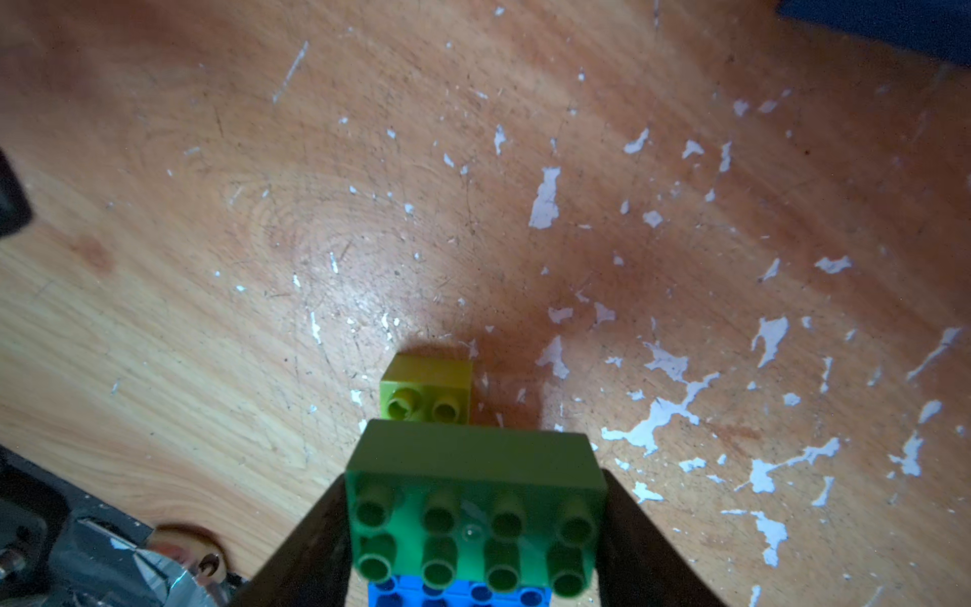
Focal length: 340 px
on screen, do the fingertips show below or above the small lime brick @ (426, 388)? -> Below.
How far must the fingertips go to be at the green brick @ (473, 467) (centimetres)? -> 1.8 centimetres.
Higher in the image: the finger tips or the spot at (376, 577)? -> The finger tips.
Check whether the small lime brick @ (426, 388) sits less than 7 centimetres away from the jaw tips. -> Yes.
